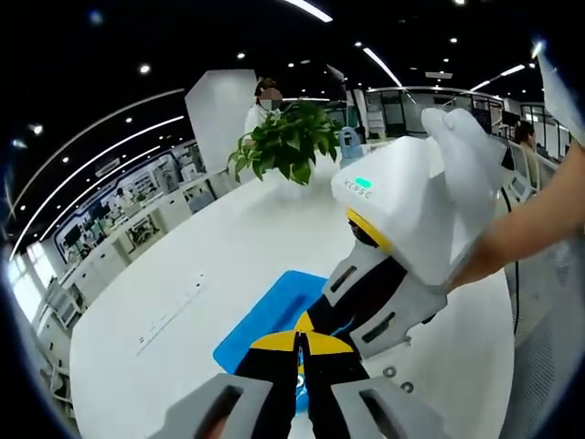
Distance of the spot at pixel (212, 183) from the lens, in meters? approx. 3.059 m
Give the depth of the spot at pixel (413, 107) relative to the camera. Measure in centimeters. approx. 374.6 cm
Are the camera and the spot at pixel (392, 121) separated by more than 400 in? nope
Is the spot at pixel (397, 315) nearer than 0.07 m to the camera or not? nope
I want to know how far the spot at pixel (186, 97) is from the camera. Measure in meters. approx. 2.117 m
